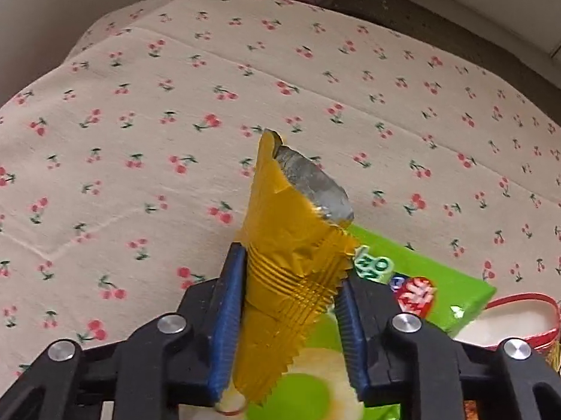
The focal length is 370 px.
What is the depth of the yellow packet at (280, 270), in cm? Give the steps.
Real size: about 2.7 cm
Opposite edges: (247, 263), (339, 283)
Size in the image = sqrt((339 - 247)^2 + (283 - 263)^2) = 94 px
Depth = focal length * real size / size in the image = 370 * 2.7 / 94 = 10.6 cm
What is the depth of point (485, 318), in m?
0.21
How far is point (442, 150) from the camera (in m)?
0.27
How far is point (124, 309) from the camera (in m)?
0.18
